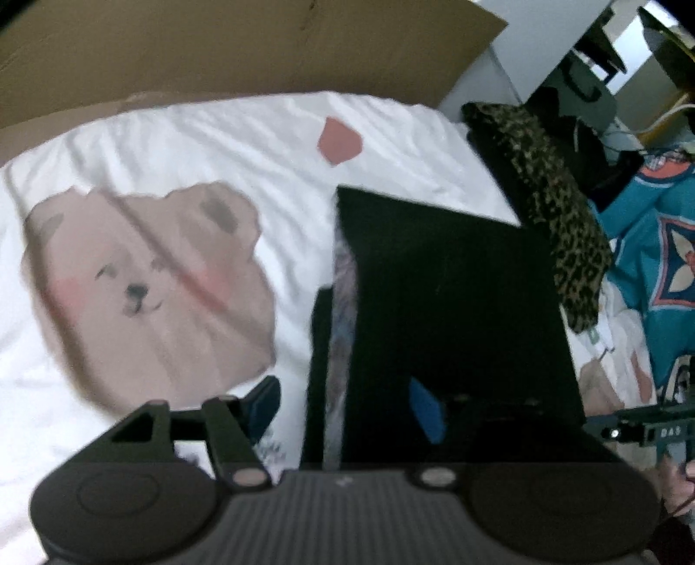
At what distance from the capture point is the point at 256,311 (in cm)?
20.3

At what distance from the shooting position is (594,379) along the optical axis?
0.274m

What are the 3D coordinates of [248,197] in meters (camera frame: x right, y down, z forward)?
(-0.081, -0.083, 0.238)

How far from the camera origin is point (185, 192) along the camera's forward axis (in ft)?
0.712

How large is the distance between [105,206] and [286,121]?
204 millimetres

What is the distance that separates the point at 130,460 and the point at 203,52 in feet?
1.344

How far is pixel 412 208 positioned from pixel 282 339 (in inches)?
6.49

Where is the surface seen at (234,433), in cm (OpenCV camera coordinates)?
(-3.0, 3.5, 7.5)

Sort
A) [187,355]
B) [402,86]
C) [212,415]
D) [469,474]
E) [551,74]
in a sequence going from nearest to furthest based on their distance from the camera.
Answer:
1. [469,474]
2. [212,415]
3. [187,355]
4. [402,86]
5. [551,74]

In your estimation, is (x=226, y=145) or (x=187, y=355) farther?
(x=226, y=145)

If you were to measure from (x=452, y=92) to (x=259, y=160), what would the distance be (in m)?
0.350

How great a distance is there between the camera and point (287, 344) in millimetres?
202

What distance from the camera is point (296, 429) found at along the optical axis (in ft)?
0.591

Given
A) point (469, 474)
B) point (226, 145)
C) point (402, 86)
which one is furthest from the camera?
point (402, 86)

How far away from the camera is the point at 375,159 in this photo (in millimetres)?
314

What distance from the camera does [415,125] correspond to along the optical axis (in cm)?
34.9

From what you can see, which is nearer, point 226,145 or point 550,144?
point 226,145

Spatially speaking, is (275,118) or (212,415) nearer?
(212,415)

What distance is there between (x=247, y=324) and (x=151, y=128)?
225 millimetres

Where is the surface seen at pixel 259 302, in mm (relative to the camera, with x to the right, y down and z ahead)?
(-59, 1, 206)

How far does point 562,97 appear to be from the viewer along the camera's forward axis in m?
0.559

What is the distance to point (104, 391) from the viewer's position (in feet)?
0.458

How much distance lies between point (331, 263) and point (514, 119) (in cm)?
39.4
